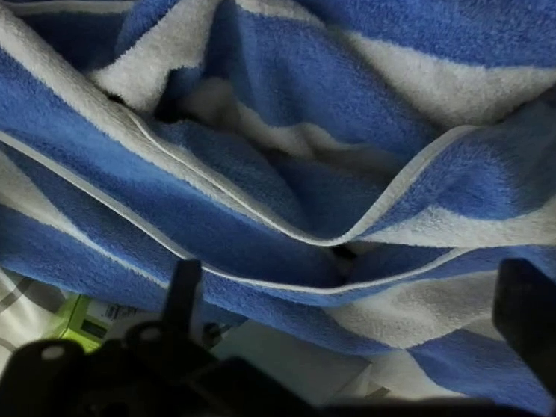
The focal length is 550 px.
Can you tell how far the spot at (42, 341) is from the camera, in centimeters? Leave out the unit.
10.7
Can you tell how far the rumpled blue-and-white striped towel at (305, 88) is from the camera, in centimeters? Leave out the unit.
34.3
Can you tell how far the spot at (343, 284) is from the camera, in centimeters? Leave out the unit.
37.5
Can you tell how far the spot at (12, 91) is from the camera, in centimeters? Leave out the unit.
34.1
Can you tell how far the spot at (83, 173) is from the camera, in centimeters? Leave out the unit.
38.6
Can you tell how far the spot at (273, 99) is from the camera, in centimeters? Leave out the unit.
35.0
